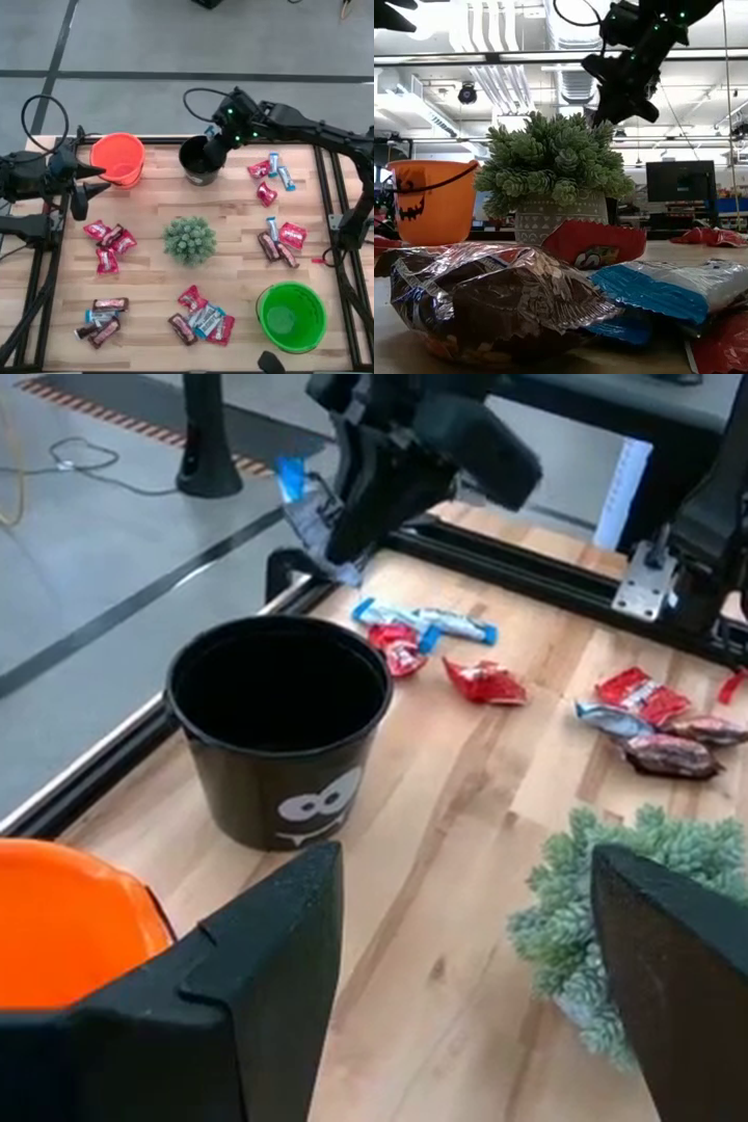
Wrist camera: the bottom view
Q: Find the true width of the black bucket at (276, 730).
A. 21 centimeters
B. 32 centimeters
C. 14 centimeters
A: C
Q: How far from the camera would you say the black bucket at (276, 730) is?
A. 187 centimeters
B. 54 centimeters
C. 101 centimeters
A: B
